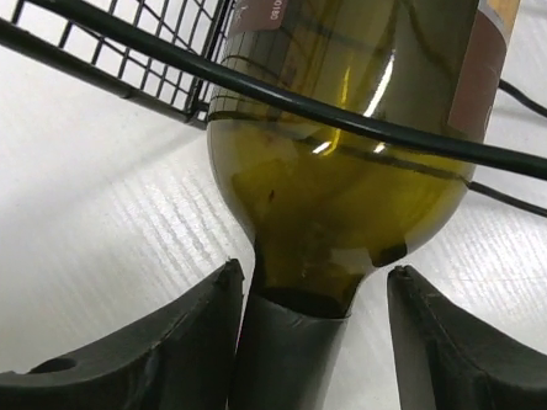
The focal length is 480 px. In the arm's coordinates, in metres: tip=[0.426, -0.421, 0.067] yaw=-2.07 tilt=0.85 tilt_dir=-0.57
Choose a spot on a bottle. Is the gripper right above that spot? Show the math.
Bottle: pixel (376, 15)
Going straight down, the gripper lands at: (318, 275)
Gap right in the image ≈ 0.011 m
Gap up in the image ≈ 0.063 m
Image right, in the arm's axes = (cos(yaw), sin(yaw)) = (cos(-2.07), sin(-2.07)) = (-0.479, -0.878)
Image up, in the arm's axes = (-sin(yaw), cos(yaw)) = (0.878, -0.479)
Move = gap right * image right + gap up * image up = 0.011 * (-0.479, -0.878) + 0.063 * (0.878, -0.479) = (0.050, -0.040) m
Target = tip + move = (0.426, -0.421) + (0.050, -0.040) = (0.476, -0.461) m
Length of the move = sqrt(0.050^2 + (-0.040)^2) = 0.064 m
Lined up (within 0.02 m)? 0.064 >= 0.02, so no
